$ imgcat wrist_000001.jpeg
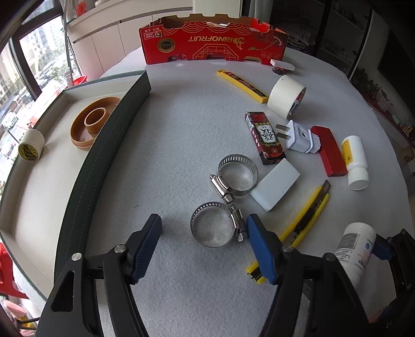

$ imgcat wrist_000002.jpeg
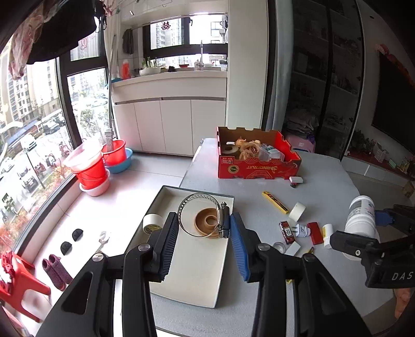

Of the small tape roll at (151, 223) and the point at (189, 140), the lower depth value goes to the small tape roll at (151, 223).
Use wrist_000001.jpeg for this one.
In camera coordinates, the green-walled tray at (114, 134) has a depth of 0.141m.
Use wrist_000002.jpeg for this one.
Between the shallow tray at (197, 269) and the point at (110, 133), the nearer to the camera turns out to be the shallow tray at (197, 269).
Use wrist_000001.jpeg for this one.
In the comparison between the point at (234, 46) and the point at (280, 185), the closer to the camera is the point at (280, 185).
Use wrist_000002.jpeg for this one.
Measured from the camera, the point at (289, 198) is 0.450m away.
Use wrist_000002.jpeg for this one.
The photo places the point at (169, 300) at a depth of 0.236m.
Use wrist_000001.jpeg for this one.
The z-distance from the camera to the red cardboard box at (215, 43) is 0.221m.
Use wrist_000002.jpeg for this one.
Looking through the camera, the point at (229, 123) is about 1.114m away.
